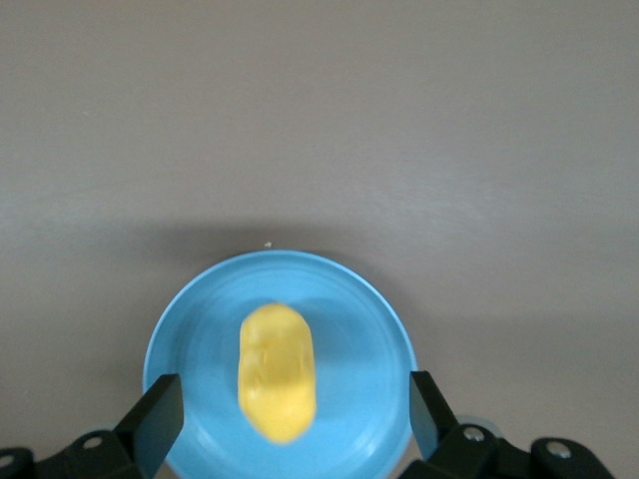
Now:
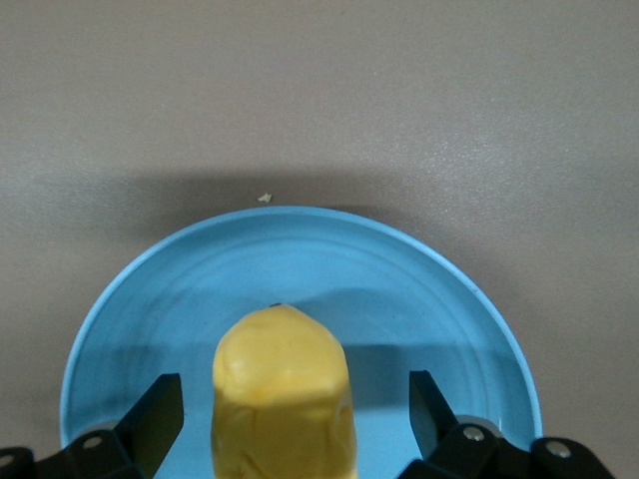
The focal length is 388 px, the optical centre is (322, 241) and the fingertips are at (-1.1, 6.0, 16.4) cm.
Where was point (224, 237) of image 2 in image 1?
[243, 266]
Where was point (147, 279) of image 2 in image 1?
[199, 289]
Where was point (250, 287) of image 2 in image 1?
[258, 295]
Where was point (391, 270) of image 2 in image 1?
[339, 288]
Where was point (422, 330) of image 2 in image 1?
[355, 319]
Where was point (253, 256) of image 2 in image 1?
[260, 278]
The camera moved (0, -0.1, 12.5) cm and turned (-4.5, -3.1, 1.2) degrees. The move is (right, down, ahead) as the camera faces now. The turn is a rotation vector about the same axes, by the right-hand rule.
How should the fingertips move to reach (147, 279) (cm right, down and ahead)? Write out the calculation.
Match in image 1: (199, 289)
Lens distortion: small
With the camera's turn undone = (199, 289) rotated by (4.5, 3.1, -1.2) degrees = (223, 260)
Parallax in x = 223 - 147 = 76 px
Pixels from centre = 223 - 322 = -99 px
Depth = (focal length * move right - pixels from centre * move ahead) / parallax = (388 * 0 - (-99) * 12.5) / 76 = (0 - (-1237.5)) / 76 = 1237.5 / 76 = 16.3 cm
Right of the camera = (x - centre x) * depth / focal length = (147 - 322) * 16.3 / 388 = -7.4 cm
Down from the camera = (y - centre y) * depth / focal length = (279 - 241) * 16.3 / 388 = 1.6 cm
From the fingertips = (right, down, depth) - fingertips = (-7.4, 1.6, 16.3) - (-1.1, 6.0, 16.4) = (-6.3, -4.4, -0.1) cm
If I closed now, would that point be between the fingertips? no
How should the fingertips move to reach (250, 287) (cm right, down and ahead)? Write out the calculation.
Match in image 1: (258, 295)
Lens distortion: small
With the camera's turn undone = (258, 295) rotated by (4.5, 3.1, -1.2) degrees = (281, 265)
Parallax in x = 281 - 250 = 31 px
Pixels from centre = 281 - 322 = -41 px
Depth = (focal length * move right - pixels from centre * move ahead) / parallax = (388 * 0 - (-41) * 12.5) / 31 = (0 - (-512.5)) / 31 = 512.5 / 31 = 16.5 cm
Right of the camera = (x - centre x) * depth / focal length = (250 - 322) * 16.5 / 388 = -3.1 cm
Down from the camera = (y - centre y) * depth / focal length = (287 - 241) * 16.5 / 388 = 2.0 cm
From the fingertips = (right, down, depth) - fingertips = (-3.1, 2.0, 16.5) - (-1.1, 6.0, 16.4) = (-2.0, -4.0, 0.1) cm
If I closed now, would that point be between the fingertips? no
